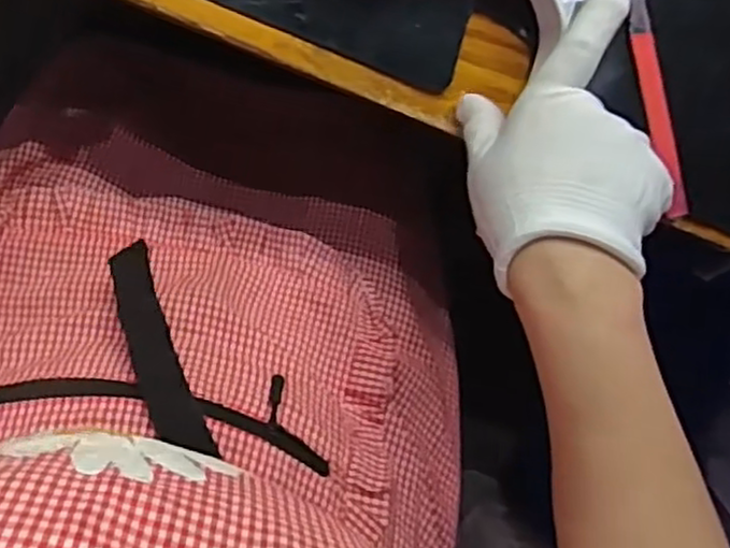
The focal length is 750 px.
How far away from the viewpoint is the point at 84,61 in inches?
21.11

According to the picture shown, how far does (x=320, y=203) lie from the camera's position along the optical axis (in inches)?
22.11

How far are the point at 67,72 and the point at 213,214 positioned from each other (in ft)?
0.54

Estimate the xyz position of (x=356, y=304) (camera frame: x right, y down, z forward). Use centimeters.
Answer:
(-0.9, 1.8, 51.2)

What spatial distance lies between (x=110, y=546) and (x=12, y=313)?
0.26m

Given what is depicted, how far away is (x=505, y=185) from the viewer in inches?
14.21

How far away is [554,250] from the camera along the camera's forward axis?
13.63 inches

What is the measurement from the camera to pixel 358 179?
0.61 meters

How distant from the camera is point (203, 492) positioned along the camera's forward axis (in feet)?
0.88

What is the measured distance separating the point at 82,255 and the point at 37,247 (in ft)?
0.10

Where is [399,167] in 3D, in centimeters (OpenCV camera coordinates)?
(2.5, -9.1, 61.8)

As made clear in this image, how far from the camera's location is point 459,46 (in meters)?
0.41

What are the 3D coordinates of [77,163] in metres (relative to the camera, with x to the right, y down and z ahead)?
(-0.203, -0.079, 0.507)

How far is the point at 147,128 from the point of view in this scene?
1.806 feet

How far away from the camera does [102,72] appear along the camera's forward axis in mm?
537
